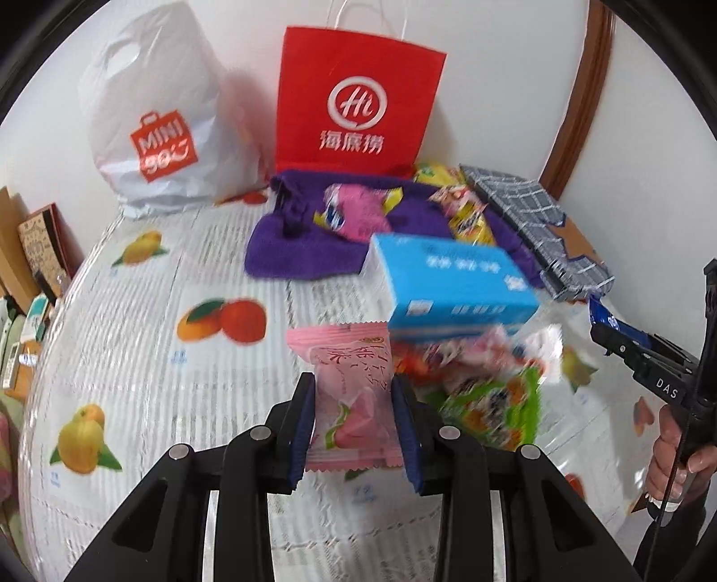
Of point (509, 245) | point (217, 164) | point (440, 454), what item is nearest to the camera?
point (440, 454)

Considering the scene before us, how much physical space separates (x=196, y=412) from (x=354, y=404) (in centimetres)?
13.4

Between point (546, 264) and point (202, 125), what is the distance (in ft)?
1.68

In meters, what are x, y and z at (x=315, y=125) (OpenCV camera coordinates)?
(-0.055, -0.269, 0.331)

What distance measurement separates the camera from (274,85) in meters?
0.34

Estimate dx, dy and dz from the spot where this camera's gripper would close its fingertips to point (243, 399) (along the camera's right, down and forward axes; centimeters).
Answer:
(-7.9, 2.9, 4.9)

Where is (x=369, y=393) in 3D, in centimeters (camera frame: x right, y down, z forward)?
(0.6, 3.2, 10.4)

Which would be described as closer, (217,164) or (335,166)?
(217,164)

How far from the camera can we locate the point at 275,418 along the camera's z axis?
0.273ft

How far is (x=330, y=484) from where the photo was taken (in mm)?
147

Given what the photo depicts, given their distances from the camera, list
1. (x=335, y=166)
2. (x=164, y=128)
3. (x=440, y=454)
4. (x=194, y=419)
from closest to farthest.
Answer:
(x=440, y=454)
(x=194, y=419)
(x=164, y=128)
(x=335, y=166)

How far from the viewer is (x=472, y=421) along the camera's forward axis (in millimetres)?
169

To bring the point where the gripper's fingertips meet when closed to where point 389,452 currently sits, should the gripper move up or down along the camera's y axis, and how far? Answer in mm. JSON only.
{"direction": "down", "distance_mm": 20}

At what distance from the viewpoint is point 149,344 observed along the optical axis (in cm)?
19.0

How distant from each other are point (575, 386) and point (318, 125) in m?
0.47

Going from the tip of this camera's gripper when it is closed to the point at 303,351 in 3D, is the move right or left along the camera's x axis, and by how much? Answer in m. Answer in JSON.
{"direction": "left", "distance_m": 0.022}

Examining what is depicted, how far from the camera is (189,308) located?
223mm

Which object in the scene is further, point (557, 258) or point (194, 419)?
point (557, 258)

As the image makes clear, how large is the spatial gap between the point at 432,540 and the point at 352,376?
0.440ft

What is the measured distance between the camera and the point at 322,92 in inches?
11.50

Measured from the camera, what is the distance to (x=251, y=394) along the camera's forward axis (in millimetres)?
183

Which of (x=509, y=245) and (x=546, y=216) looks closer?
(x=509, y=245)

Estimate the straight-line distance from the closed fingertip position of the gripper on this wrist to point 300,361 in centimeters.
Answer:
8.8

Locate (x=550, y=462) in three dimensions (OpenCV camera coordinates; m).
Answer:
(0.055, 0.042, 0.053)

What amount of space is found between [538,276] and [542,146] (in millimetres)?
471

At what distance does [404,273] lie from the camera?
207 mm

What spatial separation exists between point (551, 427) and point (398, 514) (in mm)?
163
